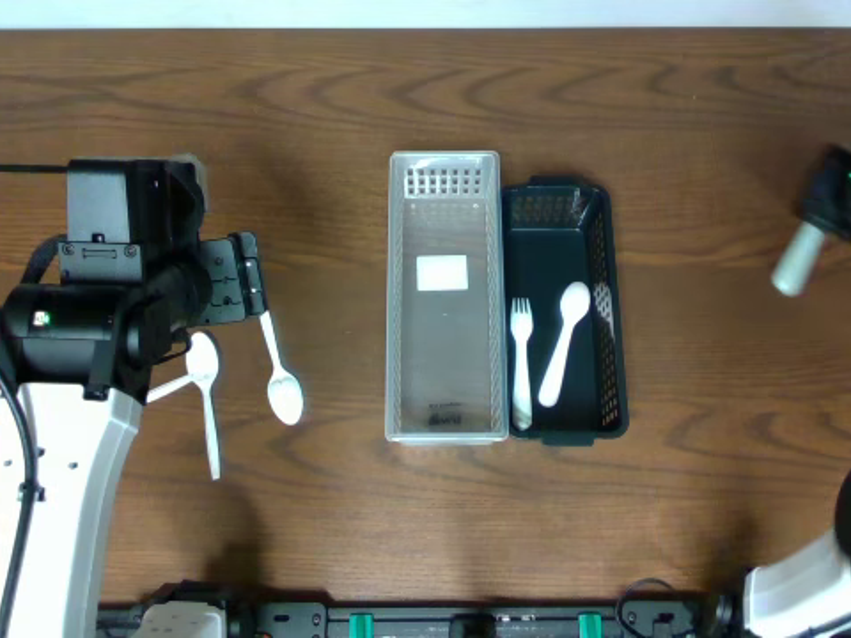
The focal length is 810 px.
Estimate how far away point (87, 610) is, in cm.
42.7
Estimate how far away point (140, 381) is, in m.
0.473
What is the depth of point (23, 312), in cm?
44.2
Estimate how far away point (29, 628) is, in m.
0.392
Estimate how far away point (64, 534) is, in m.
0.408
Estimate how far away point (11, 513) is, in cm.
40.8
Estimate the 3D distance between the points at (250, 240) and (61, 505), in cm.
27.7
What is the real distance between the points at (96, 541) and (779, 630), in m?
0.519
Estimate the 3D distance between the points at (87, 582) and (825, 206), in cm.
64.9
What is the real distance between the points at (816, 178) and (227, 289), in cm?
51.6
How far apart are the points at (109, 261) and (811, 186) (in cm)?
58.4
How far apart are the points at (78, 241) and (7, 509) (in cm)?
16.3
